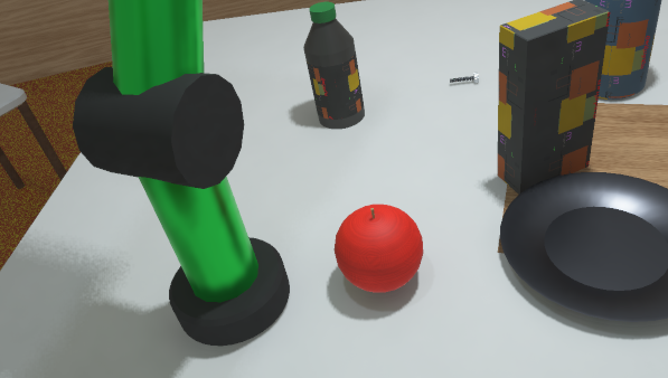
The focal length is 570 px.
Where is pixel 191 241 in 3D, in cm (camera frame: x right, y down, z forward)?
(-11.0, 4.0, 44.5)

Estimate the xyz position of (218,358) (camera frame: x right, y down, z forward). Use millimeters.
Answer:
(-97, 143, 490)

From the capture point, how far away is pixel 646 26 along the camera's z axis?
618 millimetres

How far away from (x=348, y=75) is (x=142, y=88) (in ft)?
1.15

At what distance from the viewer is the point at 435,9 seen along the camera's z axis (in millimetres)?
966

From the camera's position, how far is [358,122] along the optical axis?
0.73 meters

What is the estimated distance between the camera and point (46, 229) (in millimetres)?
668

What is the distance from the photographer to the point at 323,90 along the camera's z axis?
0.70m

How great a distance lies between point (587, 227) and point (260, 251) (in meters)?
0.30

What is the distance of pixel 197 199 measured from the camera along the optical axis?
42.4 cm

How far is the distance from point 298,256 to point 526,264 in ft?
0.71

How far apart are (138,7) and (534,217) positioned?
387 mm

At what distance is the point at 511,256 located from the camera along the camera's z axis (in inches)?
19.73

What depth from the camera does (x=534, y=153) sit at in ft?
1.81

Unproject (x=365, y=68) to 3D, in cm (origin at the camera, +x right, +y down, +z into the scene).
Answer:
(4.6, -17.8, 84.4)

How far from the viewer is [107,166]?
408 mm

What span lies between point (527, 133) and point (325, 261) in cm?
22.8
